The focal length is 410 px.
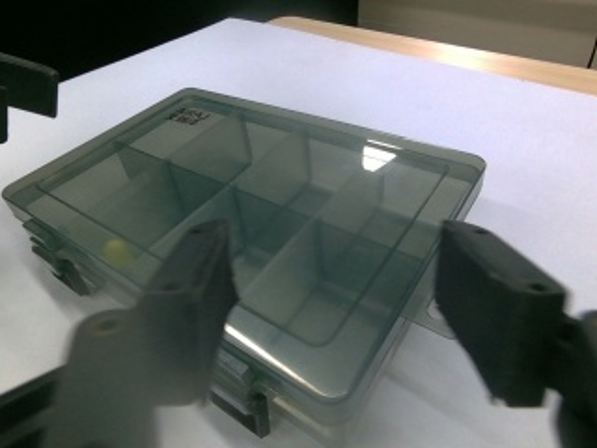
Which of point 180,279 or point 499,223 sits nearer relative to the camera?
point 180,279

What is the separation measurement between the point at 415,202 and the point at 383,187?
18 millimetres

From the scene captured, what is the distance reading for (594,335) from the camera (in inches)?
2.43

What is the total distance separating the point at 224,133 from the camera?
0.23 metres

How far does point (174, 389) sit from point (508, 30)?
4.942 feet

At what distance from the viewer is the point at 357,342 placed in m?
0.12

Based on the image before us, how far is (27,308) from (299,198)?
0.487 ft

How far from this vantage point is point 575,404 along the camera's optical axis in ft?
0.21

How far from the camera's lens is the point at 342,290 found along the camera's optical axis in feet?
0.45

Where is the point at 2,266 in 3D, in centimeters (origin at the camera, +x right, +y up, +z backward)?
(-16.7, -2.4, -22.7)

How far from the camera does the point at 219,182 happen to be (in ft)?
0.65

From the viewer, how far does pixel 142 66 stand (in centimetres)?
45.1

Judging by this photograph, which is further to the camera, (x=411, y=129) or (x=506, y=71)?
(x=506, y=71)

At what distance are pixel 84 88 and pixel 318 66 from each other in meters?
0.24

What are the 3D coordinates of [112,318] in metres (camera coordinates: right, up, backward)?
(-0.031, -0.016, -0.069)

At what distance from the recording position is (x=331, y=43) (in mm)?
436

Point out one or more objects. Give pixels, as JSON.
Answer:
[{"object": "box", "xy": [258, 224]}]

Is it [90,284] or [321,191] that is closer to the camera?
[321,191]
